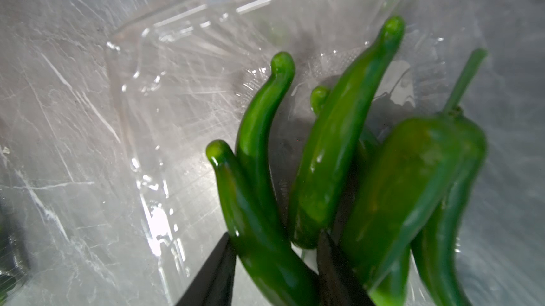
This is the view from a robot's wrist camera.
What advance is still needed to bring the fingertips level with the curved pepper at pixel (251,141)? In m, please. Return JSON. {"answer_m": 0.025}
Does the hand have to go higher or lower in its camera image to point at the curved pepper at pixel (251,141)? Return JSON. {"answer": "up"}
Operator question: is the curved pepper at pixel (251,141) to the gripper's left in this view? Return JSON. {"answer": true}
